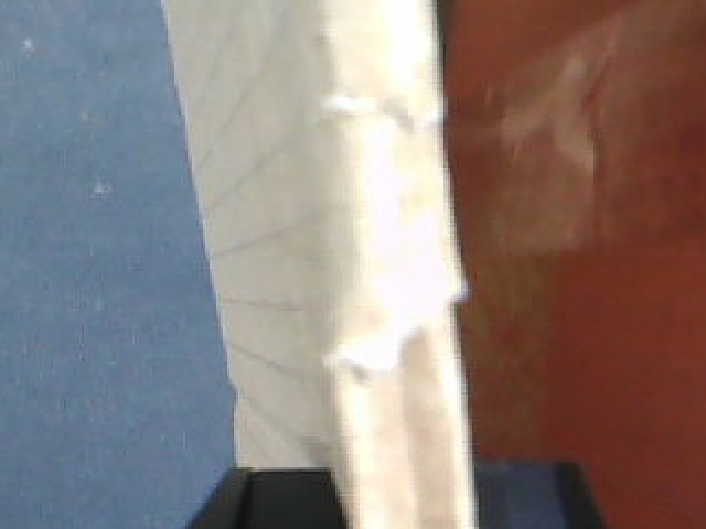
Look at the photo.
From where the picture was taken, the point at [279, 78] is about 9.6 centimetres away.
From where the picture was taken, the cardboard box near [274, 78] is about 9.8 centimetres away.
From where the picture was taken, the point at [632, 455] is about 17.2 centimetres away.
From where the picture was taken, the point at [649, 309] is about 16.5 centimetres away.
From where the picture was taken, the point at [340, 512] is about 9.3 centimetres away.
